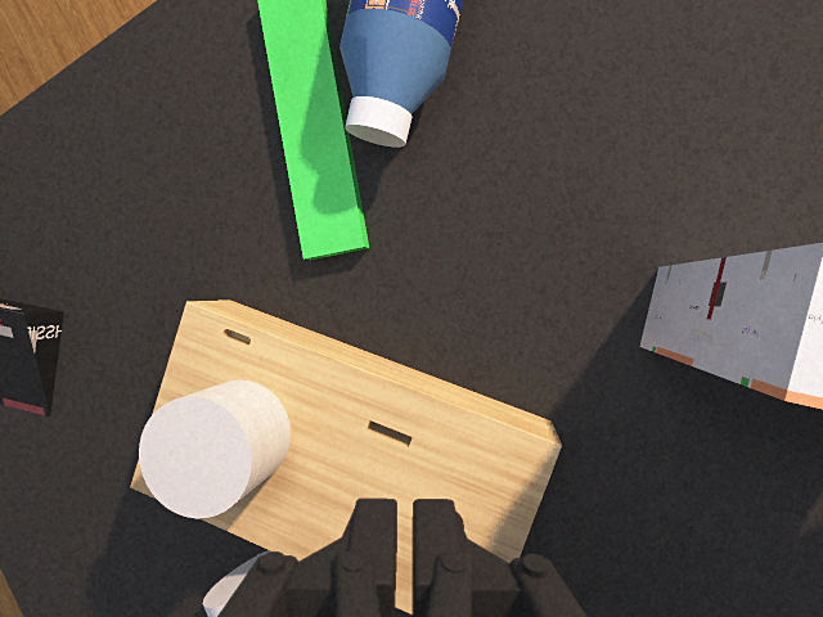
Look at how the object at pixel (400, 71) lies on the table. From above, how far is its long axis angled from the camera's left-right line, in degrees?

around 76°

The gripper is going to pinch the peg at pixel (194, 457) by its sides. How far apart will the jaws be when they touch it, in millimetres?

around 50 mm

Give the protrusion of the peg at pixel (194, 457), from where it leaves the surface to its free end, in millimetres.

around 39 mm

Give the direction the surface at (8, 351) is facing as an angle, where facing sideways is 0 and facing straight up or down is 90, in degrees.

around 68°

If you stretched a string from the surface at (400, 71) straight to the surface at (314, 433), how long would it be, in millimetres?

around 170 mm

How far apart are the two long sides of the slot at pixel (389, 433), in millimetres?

around 5 mm

